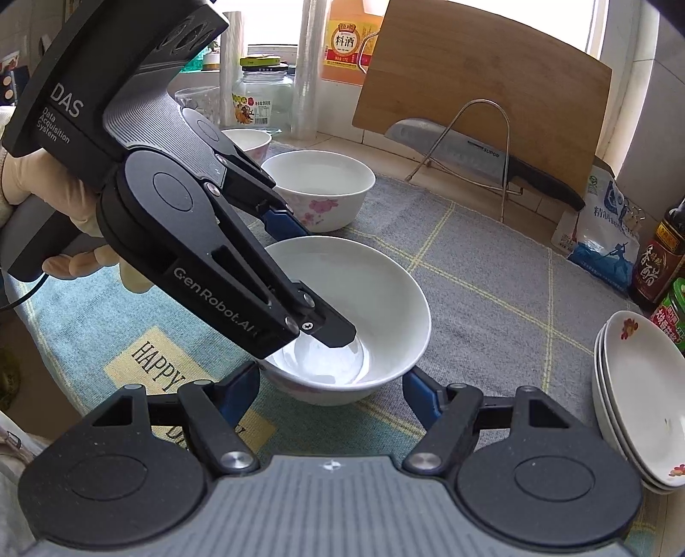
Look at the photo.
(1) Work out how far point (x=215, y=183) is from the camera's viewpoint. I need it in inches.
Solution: 4.9 in
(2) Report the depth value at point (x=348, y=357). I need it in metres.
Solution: 0.176 m
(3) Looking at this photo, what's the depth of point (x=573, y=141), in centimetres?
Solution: 31.1 cm
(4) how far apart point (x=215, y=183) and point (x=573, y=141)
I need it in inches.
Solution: 18.1 in
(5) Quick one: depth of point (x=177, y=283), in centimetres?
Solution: 8.8 cm
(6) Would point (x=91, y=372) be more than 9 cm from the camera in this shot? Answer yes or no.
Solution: Yes
